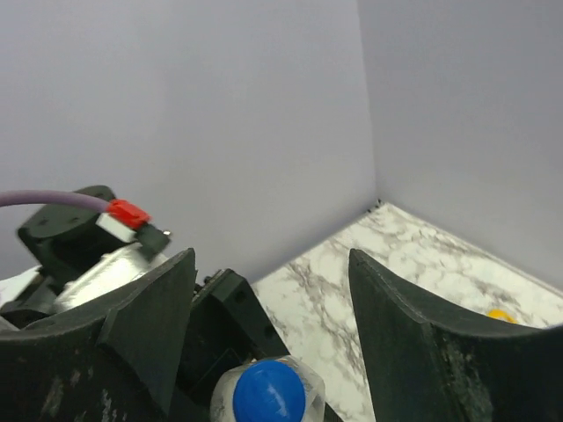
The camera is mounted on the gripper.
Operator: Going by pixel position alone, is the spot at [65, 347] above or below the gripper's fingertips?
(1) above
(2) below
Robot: 2
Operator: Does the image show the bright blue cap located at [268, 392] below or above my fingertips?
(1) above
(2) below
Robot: 2
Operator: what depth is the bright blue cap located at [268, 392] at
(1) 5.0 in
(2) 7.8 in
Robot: 1
